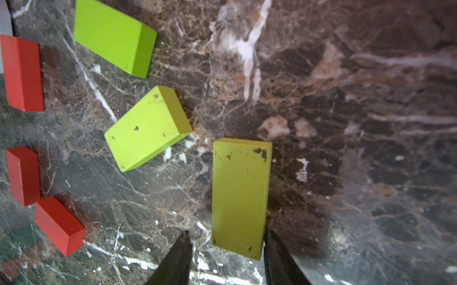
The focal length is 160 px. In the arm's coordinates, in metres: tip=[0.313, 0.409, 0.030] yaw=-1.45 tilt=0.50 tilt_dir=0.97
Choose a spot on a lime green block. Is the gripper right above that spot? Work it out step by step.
Lime green block: at (240, 197)
Going straight down, the gripper lands at: (227, 237)
Offset right in the picture ≈ 0.008 m
Offset up in the picture ≈ 0.026 m
Picture right, in the arm's axes = (cos(yaw), sin(yaw)) = (cos(-1.45), sin(-1.45)) = (0.121, -0.993)
Picture up, in the arm's axes = (-sin(yaw), cos(yaw)) = (0.993, 0.121)
Move = offset right * picture right + offset up * picture up = 0.008 * (0.121, -0.993) + 0.026 * (0.993, 0.121) = (0.027, -0.005) m
Goal = tip + move = (0.313, 0.409) + (0.027, -0.005) = (0.340, 0.404) m
Distance to move = sqrt(0.027^2 + (-0.005)^2) = 0.027 m
Lined up (within 0.02 m)? 0.027 >= 0.02, so no
